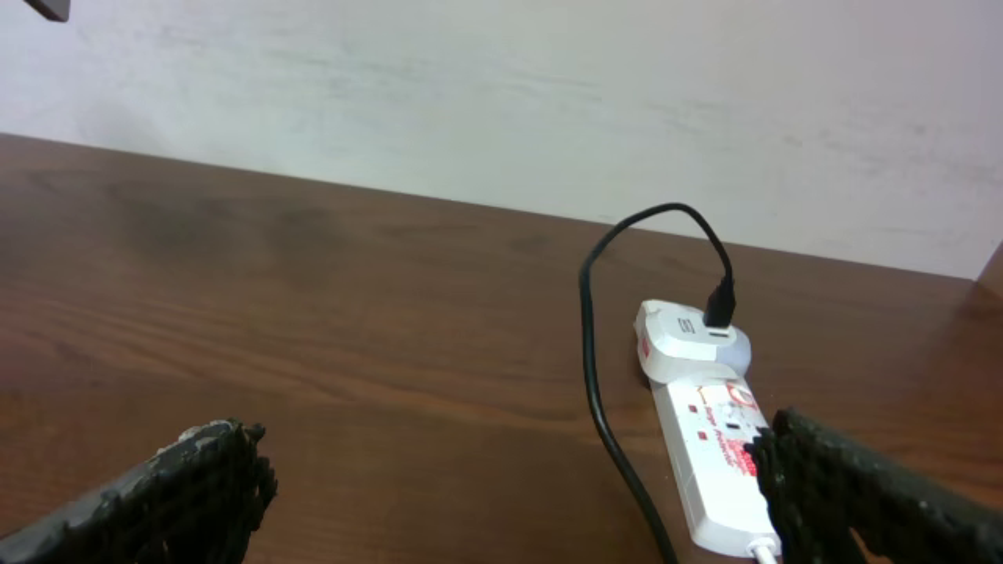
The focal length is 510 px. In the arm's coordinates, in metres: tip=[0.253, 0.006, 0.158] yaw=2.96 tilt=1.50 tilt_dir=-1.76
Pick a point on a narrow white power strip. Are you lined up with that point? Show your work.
Narrow white power strip: pixel (695, 357)
Going straight down, the gripper lands: below the image
Gap right in the image ≈ 0.146 m
Gap up in the image ≈ 0.210 m
Image right, in the arm's axes = (cos(yaw), sin(yaw)) = (cos(2.96), sin(2.96)) = (-0.984, 0.181)
Image up, in the arm's axes = (-sin(yaw), cos(yaw)) = (-0.181, -0.984)
Move = gap right × image right + gap up × image up = 0.146 × (-0.984, 0.181) + 0.210 × (-0.181, -0.984) = (-0.182, -0.180) m
Target = tip + move = (0.253, 0.006) + (-0.182, -0.180) = (0.071, -0.174) m
Length of the move = √((-0.182)² + (-0.180)²) = 0.256 m
Lined up (within 0.02 m)? 0.256 ≥ 0.02, so no
